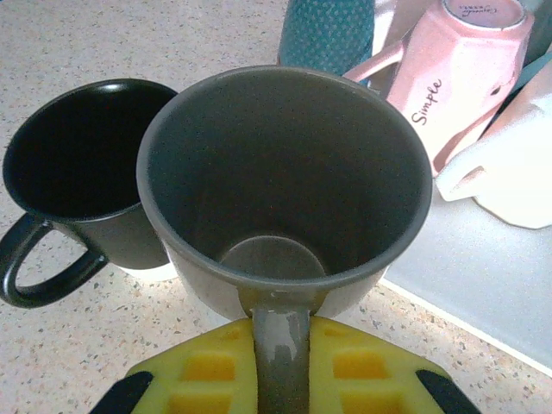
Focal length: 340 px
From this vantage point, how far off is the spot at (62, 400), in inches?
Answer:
approximately 7.5 inches
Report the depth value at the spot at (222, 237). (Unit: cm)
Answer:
approximately 15.9 centimetres
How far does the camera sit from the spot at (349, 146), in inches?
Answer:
approximately 4.7 inches
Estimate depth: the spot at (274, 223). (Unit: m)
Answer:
approximately 0.170 metres
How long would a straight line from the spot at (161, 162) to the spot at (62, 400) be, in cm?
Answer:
approximately 17.8 centimetres
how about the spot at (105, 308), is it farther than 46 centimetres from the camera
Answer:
no
